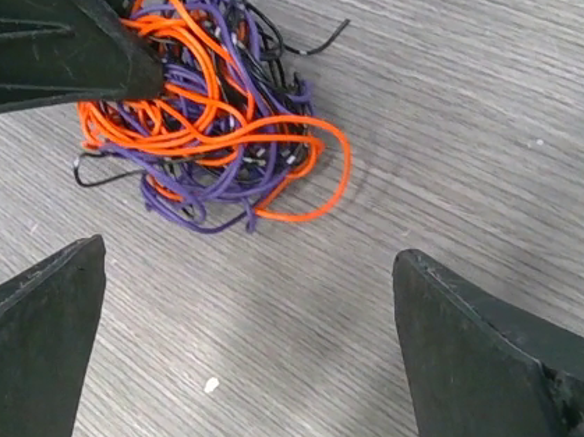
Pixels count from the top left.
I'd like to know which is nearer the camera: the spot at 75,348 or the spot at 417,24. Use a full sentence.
Between the spot at 75,348 and the spot at 417,24, the one that comes first in depth is the spot at 75,348.
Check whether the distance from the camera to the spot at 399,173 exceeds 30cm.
No
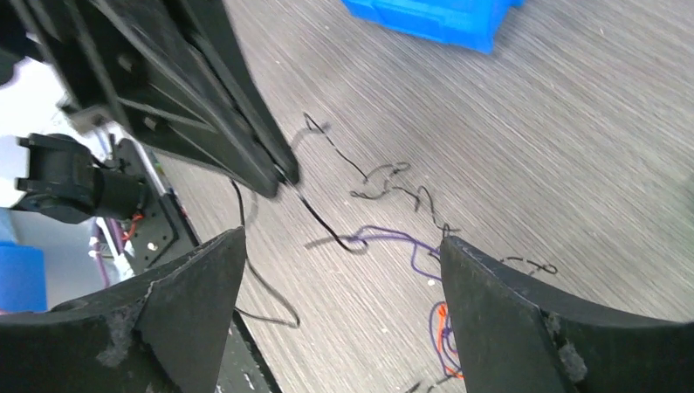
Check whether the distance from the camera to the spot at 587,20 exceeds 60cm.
No
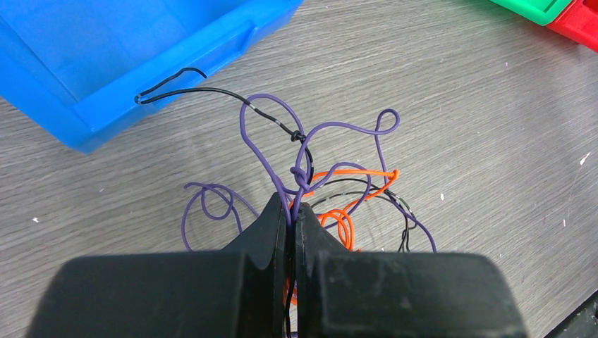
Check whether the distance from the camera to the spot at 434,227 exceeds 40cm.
No
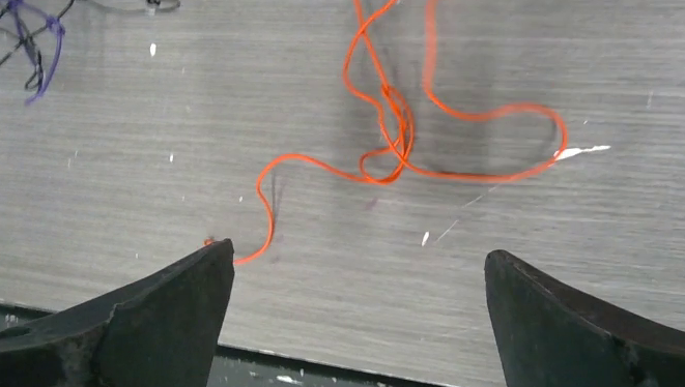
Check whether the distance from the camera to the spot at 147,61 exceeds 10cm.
Yes
